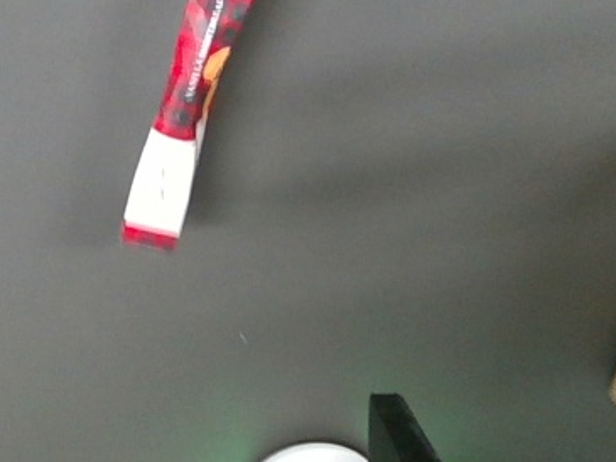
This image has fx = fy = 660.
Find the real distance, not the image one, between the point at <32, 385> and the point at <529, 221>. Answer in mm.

495 millimeters

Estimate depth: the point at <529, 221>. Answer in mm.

625 millimeters

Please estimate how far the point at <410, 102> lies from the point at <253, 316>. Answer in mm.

242 millimeters

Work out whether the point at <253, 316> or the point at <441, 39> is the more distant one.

the point at <253, 316>

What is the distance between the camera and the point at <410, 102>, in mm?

557 millimeters

